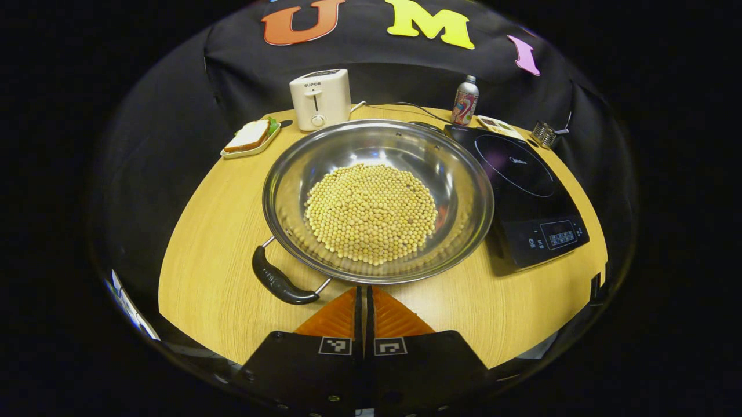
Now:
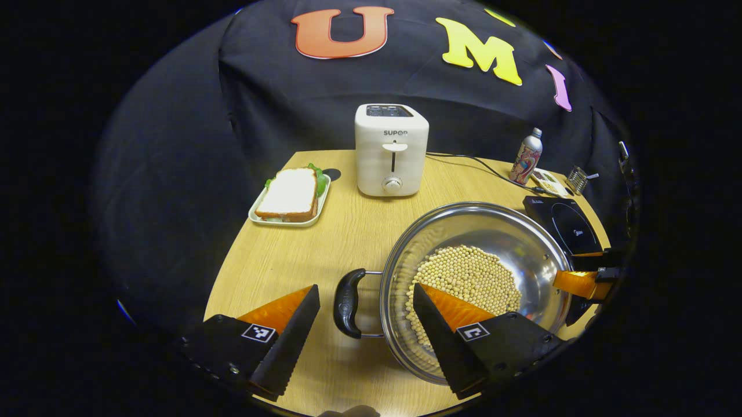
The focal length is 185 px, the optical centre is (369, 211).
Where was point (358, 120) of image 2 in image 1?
[294, 81]
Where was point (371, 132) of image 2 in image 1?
[297, 87]
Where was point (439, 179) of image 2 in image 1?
hidden
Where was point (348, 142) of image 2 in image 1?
hidden
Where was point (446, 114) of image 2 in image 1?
[394, 75]
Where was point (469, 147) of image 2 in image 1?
[418, 100]
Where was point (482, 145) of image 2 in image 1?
[431, 98]
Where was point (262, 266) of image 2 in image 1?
[223, 180]
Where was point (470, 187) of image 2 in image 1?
hidden
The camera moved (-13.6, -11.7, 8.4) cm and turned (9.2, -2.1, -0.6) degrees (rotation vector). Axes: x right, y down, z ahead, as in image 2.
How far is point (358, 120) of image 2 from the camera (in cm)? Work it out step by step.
Same point in image 1: (294, 81)
Lens distortion: too large to triangulate
Estimated depth ≈ 25.5 cm
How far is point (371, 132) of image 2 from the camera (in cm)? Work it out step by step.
Same point in image 1: (297, 87)
Lens distortion: too large to triangulate
Estimated depth ≈ 24.7 cm
